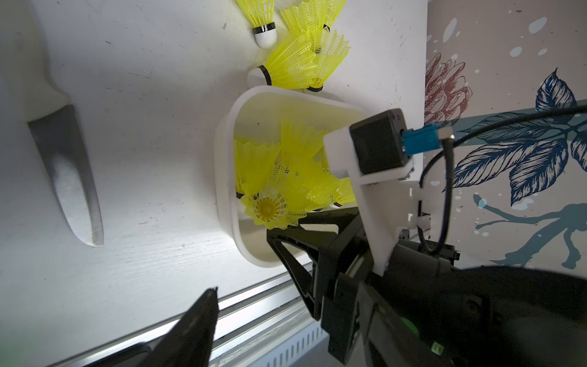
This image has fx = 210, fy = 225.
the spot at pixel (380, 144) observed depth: 13 cm
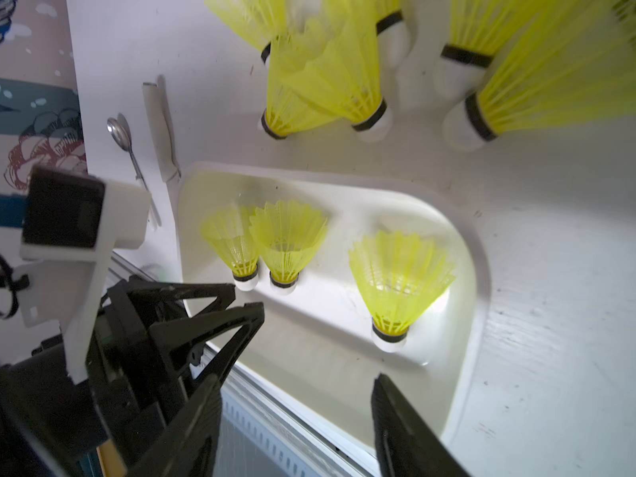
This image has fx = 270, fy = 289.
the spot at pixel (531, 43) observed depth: 14 cm
